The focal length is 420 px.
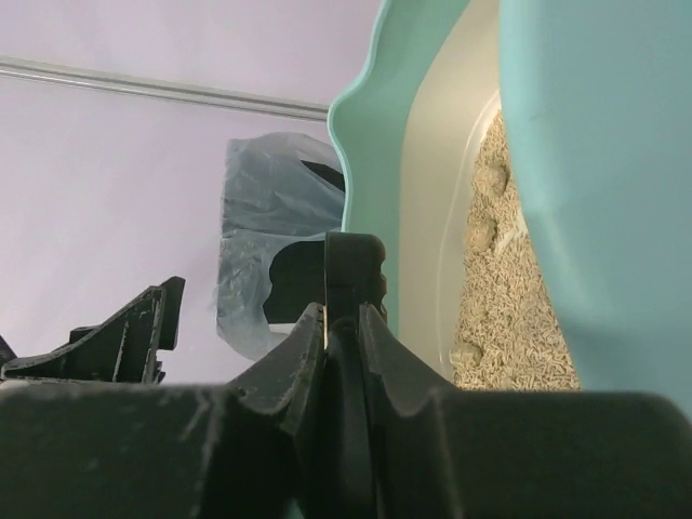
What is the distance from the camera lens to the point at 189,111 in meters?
0.899

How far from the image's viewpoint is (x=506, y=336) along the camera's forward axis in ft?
1.213

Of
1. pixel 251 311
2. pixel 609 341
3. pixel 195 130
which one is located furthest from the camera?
pixel 195 130

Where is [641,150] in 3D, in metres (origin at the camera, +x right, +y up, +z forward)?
(0.096, 0.036, 0.136)

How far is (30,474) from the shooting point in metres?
0.030

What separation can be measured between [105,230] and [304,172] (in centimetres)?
59.3

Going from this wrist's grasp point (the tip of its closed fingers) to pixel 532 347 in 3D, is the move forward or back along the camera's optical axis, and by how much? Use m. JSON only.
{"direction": "forward", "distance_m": 0.165}

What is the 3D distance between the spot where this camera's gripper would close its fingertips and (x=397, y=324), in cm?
27.7

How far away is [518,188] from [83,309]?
0.889 metres

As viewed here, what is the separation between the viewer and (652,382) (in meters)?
0.126

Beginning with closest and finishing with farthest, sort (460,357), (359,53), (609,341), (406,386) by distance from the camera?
(406,386) → (609,341) → (460,357) → (359,53)

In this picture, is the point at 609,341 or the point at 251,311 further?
the point at 251,311

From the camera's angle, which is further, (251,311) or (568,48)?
(251,311)

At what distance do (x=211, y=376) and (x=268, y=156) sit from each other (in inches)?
22.93

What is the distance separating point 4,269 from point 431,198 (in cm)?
81.7

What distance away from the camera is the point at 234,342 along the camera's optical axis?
1.503ft

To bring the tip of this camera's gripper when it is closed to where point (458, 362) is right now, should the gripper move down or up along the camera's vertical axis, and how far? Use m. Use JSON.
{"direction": "down", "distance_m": 0.078}

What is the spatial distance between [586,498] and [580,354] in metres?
0.121

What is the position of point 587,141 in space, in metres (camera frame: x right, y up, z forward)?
(0.078, 0.040, 0.136)

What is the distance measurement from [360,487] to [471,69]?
39.7 cm

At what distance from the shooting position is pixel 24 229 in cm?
80.2

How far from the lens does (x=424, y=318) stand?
427mm

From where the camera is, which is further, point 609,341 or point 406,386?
point 609,341

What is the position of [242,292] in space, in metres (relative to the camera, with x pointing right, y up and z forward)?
(-0.107, -0.030, 0.430)

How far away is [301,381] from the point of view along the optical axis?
0.267 ft

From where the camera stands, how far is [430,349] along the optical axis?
0.423 metres

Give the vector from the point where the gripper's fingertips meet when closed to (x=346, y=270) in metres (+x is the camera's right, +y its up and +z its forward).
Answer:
(0.001, 0.014, 0.026)
